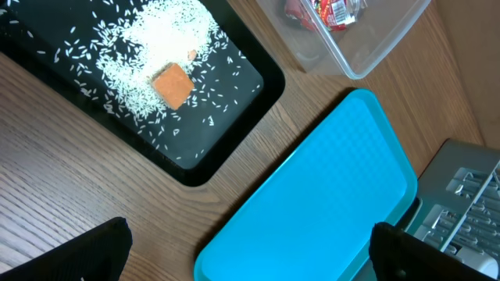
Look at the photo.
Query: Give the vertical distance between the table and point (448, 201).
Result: 70 millimetres
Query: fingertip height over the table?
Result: 247 millimetres
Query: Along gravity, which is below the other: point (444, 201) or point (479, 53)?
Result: point (479, 53)
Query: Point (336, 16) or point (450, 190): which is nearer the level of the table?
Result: point (336, 16)
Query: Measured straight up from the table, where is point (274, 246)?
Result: 0 millimetres
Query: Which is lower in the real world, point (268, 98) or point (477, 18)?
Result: point (268, 98)
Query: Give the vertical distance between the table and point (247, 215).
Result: 0 millimetres
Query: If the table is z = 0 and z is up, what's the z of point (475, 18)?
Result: 46 millimetres
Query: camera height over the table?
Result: 327 millimetres
